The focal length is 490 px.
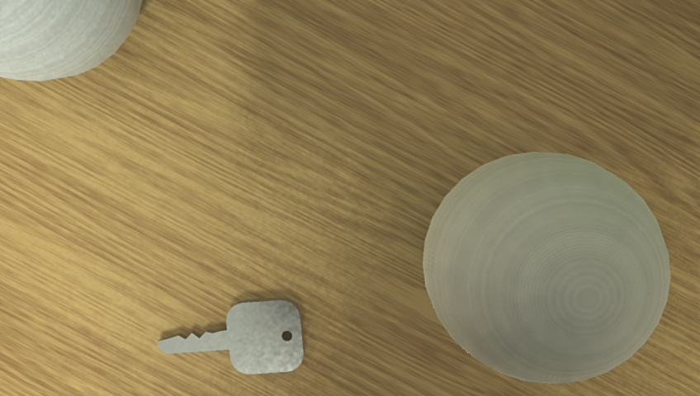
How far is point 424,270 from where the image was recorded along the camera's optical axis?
0.145 metres

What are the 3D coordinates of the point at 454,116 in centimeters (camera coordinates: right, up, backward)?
(3.7, 2.9, -17.4)

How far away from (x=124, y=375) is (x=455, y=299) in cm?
13.6

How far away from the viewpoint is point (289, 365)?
181 mm

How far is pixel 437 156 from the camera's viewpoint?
0.175 metres

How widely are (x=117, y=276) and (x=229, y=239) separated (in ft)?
0.148

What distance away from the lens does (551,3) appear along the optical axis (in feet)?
0.554

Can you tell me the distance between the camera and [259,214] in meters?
0.179

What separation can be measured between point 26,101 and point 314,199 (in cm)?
11.1

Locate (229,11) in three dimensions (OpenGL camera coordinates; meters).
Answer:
(-0.043, 0.066, -0.172)

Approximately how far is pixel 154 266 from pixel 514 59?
0.496ft

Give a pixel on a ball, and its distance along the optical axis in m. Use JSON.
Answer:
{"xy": [546, 267], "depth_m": 0.113}

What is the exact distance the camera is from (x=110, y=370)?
18.7 cm

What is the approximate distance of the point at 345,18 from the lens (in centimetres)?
17.1

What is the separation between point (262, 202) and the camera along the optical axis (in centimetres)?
17.9

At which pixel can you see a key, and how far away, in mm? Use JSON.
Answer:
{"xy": [251, 337], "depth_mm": 180}
